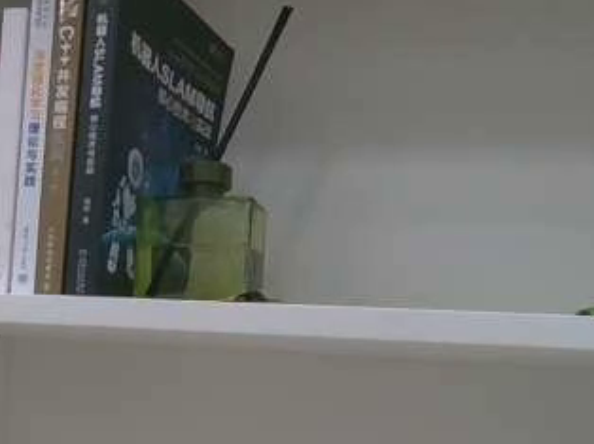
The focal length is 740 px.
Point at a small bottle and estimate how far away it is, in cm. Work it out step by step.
Position in the image: (199, 244)
Edges: (139, 226), (264, 232)
Apparent size = sqrt((264 - 139)**2 + (232 - 226)**2) = 125 px
Real size ~ 9.3 cm
Depth = focal length * real size / apparent size = 740 * 9.3 / 125 = 55.1 cm
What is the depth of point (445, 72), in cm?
63.1
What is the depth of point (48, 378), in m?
0.689
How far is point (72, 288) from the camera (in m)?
0.494
